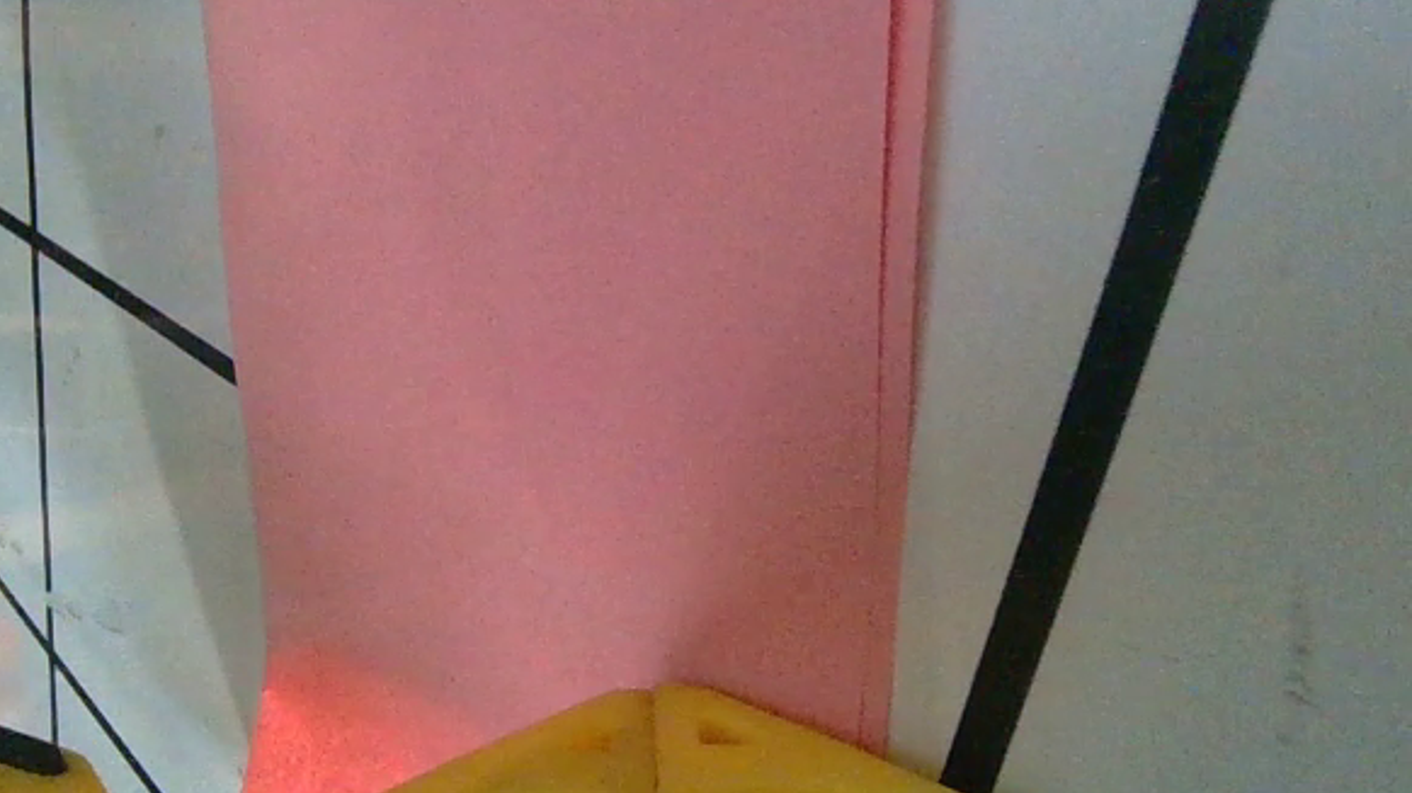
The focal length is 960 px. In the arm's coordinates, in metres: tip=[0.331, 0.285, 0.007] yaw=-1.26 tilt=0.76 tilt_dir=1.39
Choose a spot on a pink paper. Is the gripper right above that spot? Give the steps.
Pink paper: at (573, 231)
Going straight down, the gripper lands at: (669, 731)
Error right in the picture: about -0.009 m
Error up in the picture: about 0.049 m
Picture right, in the arm's axes = (cos(yaw), sin(yaw)) = (cos(-1.26), sin(-1.26)) = (0.306, -0.952)
Picture up, in the arm's axes = (-sin(yaw), cos(yaw)) = (0.952, 0.306)
Move = error right * picture right + error up * picture up = -0.009 * (0.306, -0.952) + 0.049 * (0.952, 0.306) = (0.044, 0.024) m
Target = tip + move = (0.331, 0.285) + (0.044, 0.024) = (0.375, 0.309) m
Length of the move = sqrt(0.044^2 + 0.024^2) = 0.050 m
Lined up (within 0.02 m)? 0.050 >= 0.02, so no
